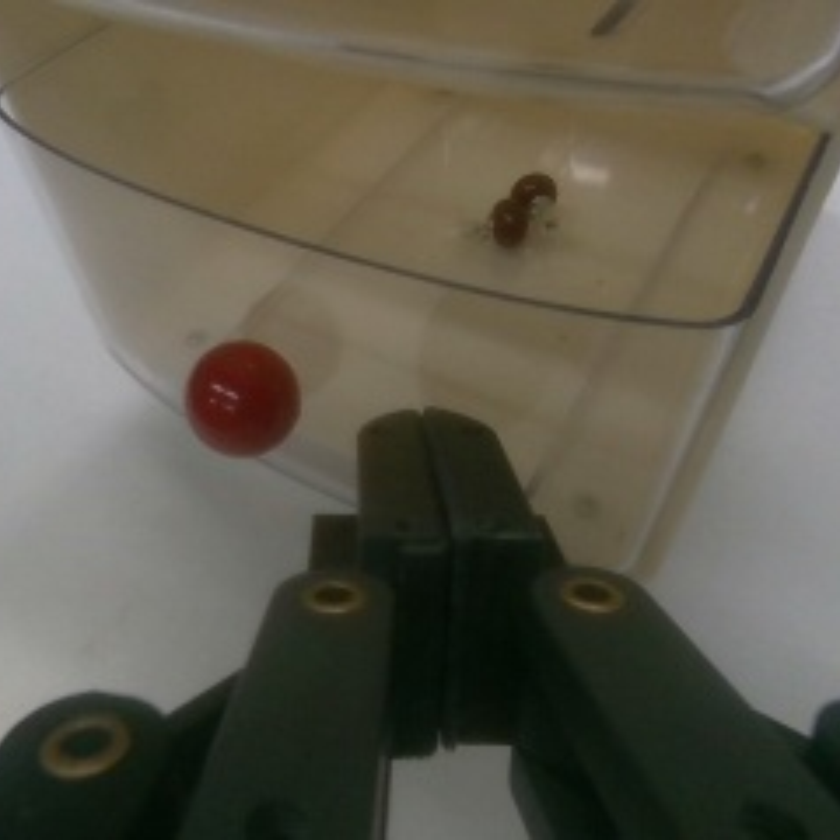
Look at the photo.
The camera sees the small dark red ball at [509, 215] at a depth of 188 mm.
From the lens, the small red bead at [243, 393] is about 109 mm away.
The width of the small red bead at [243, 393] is 16 mm.
